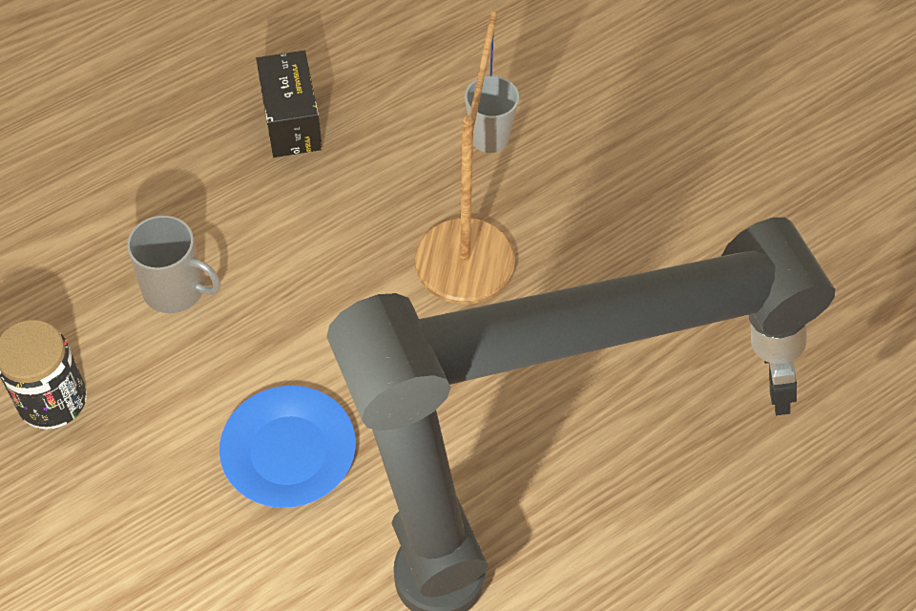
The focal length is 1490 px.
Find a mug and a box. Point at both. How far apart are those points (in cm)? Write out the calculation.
Mug: at (166, 250), depth: about 196.0 cm
Box: at (289, 103), depth: about 203.0 cm
Difference across the image: about 25.5 cm
Depth difference = 203.0 - 196.0 = 7.0 cm
Distance = sqrt(difference across the image^2 + depth difference^2) = sqrt(25.5^2 + 7.0^2) = 26.4 cm
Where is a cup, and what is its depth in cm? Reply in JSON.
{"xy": [493, 113], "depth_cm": 195.6}
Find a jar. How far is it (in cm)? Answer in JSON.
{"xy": [41, 374], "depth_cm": 174.8}
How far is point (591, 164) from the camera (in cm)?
207.7
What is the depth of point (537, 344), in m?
1.32
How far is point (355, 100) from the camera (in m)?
2.13
